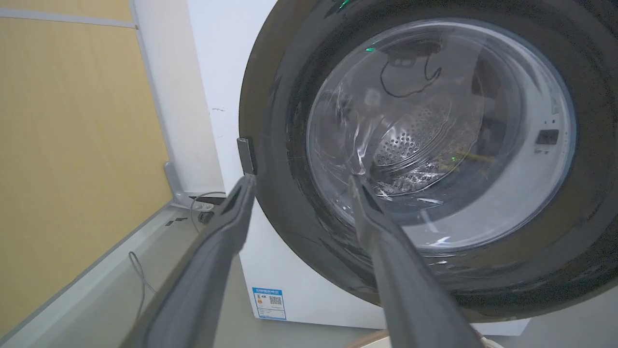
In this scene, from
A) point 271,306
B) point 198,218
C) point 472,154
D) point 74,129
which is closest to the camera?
point 472,154

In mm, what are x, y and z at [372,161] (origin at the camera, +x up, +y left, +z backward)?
(11, -116, -409)

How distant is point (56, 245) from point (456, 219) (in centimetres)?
97.9

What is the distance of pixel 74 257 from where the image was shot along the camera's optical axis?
0.66m

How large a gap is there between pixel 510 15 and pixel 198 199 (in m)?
1.19

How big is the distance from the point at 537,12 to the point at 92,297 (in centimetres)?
117.1

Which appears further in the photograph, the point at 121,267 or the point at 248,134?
the point at 121,267

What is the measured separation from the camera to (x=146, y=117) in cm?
89.4

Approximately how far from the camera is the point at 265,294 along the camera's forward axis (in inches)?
20.77

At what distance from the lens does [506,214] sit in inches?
14.86

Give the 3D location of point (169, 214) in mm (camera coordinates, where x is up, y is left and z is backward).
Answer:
(-213, 616, -1060)

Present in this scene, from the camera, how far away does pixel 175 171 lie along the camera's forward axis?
3.408ft

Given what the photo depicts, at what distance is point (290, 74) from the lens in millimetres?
313

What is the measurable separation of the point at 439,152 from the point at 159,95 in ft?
3.29

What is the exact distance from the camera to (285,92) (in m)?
0.33

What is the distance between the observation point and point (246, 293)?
0.67 m

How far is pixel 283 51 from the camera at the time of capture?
29.5 cm

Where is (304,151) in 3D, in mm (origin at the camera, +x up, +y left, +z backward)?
(26, 2, -384)

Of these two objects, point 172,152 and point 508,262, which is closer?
point 508,262

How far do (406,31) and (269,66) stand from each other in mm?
181

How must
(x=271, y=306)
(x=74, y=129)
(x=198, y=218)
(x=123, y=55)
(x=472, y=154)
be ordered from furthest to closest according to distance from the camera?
(x=198, y=218) → (x=123, y=55) → (x=74, y=129) → (x=271, y=306) → (x=472, y=154)

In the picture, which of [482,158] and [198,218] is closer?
[482,158]

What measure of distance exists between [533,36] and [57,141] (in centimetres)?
100.4
